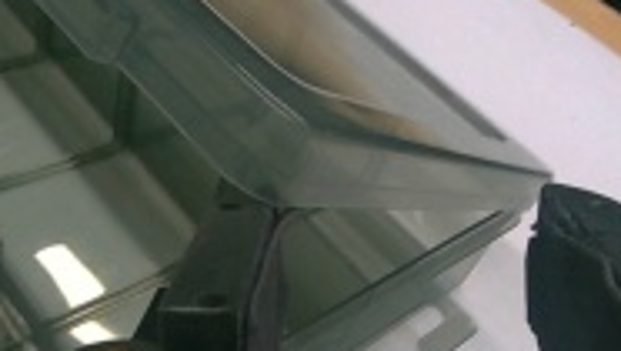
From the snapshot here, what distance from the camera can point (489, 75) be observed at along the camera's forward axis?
0.321 meters

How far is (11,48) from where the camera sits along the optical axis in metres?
0.247

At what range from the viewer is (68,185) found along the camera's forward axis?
21.1 cm

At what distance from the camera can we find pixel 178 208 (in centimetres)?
21.4

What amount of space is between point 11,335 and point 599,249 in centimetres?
10.7

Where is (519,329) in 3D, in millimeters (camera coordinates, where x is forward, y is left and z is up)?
(218, -64, -47)

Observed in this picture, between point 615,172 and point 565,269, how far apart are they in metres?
0.231

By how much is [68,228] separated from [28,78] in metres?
0.065

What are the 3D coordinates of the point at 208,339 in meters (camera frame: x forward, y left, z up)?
(0.071, 0.010, -0.016)

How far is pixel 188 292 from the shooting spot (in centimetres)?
7.4

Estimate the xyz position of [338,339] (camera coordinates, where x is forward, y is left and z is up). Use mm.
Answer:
(153, -6, -35)

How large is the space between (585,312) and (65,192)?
6.46 inches

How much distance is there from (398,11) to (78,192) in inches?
7.41

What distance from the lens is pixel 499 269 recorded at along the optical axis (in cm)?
23.5

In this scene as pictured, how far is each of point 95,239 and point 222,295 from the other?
13.7cm

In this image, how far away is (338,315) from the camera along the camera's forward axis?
15.4 centimetres

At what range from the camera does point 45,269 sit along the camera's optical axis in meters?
0.189

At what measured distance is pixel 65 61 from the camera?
24.2 centimetres
